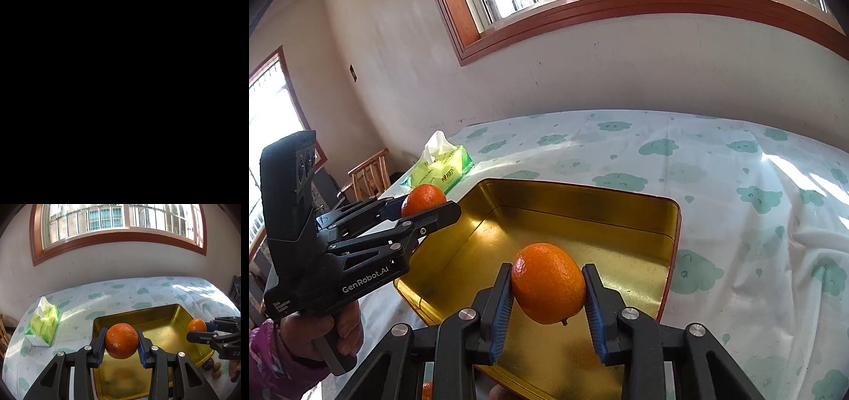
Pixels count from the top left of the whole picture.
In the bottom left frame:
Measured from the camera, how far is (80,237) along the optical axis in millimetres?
447

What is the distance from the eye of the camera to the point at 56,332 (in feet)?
0.742

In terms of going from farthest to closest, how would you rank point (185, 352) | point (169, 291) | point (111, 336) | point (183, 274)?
1. point (183, 274)
2. point (169, 291)
3. point (185, 352)
4. point (111, 336)

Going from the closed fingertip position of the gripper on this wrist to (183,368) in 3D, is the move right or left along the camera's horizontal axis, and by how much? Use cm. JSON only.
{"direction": "right", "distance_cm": 4.8}

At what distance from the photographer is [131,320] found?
0.236 meters

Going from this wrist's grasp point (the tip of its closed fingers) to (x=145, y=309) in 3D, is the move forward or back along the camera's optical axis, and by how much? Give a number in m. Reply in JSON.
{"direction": "forward", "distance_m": 0.094}

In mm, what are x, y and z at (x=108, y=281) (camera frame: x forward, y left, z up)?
(489, 67, 132)

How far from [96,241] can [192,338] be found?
2.014 ft

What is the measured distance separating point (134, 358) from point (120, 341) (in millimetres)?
117

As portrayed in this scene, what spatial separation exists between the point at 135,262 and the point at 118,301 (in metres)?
0.365

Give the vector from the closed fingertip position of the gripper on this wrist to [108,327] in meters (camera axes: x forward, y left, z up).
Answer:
(0.103, 0.031, -0.021)

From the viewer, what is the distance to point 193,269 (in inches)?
23.67

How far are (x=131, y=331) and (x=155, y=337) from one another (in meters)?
0.144

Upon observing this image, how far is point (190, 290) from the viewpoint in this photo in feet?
1.282

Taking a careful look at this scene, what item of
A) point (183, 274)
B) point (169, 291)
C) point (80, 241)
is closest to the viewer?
point (169, 291)

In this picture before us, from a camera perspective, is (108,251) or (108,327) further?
(108,251)

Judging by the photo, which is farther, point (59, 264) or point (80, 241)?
point (59, 264)

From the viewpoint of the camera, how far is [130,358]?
0.172 metres

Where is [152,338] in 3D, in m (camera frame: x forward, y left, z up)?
(0.208, -0.076, -0.078)

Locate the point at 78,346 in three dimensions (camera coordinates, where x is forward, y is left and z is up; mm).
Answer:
(198, 106, -99)

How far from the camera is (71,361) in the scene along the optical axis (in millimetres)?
62

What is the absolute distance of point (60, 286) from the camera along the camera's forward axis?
0.590 metres

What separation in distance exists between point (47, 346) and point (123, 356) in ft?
0.775

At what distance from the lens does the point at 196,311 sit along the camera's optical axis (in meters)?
0.251

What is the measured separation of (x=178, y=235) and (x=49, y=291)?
120.0 cm

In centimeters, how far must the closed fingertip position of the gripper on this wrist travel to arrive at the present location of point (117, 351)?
4.8

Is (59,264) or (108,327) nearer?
(108,327)
